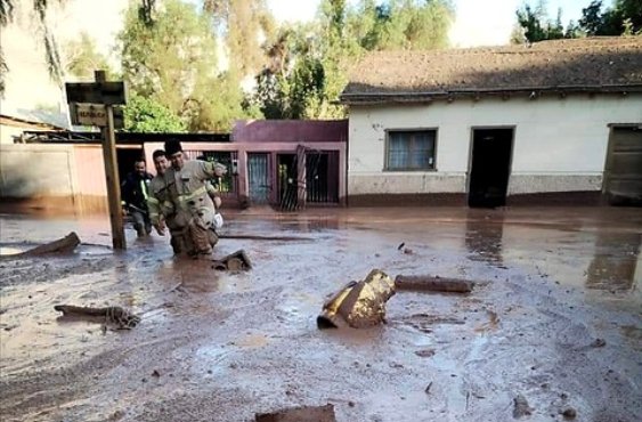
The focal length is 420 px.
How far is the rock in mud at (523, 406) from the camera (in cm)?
255.1
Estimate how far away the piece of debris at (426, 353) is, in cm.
328.7
